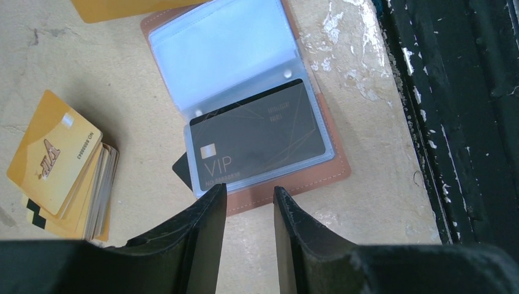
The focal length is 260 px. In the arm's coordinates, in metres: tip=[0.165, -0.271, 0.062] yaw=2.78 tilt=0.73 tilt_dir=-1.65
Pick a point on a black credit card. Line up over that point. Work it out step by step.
Black credit card: pixel (256, 136)
Where the gripper would land: (257, 184)
Gap right in the picture: about -0.002 m
Gap up in the picture: about 0.029 m
Picture right, in the arm's axes = (cos(yaw), sin(yaw)) = (cos(2.78), sin(2.78)) = (-0.935, 0.354)
Picture up, in the arm's axes = (-sin(yaw), cos(yaw)) = (-0.354, -0.935)
Move = gap right * picture right + gap up * picture up = -0.002 * (-0.935, 0.354) + 0.029 * (-0.354, -0.935) = (-0.008, -0.028) m
New position = tip + move = (0.165, -0.271) + (-0.008, -0.028) = (0.157, -0.299) m
Distance to move = sqrt((-0.008)^2 + (-0.028)^2) = 0.029 m
Lined up already (within 0.02 m)? 0.029 >= 0.02, so no
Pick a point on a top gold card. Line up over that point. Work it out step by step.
Top gold card: pixel (62, 138)
Where the gripper would land: (257, 184)
Gap right in the picture: about -0.151 m
Gap up in the picture: about 0.024 m
Picture right, in the arm's axes = (cos(yaw), sin(yaw)) = (cos(2.78), sin(2.78)) = (-0.935, 0.354)
Picture up, in the arm's axes = (-sin(yaw), cos(yaw)) = (-0.354, -0.935)
Move = gap right * picture right + gap up * picture up = -0.151 * (-0.935, 0.354) + 0.024 * (-0.354, -0.935) = (0.133, -0.076) m
New position = tip + move = (0.165, -0.271) + (0.133, -0.076) = (0.298, -0.347) m
Distance to move = sqrt(0.133^2 + (-0.076)^2) = 0.153 m
Lined up already (within 0.02 m)? 0.153 >= 0.02, so no
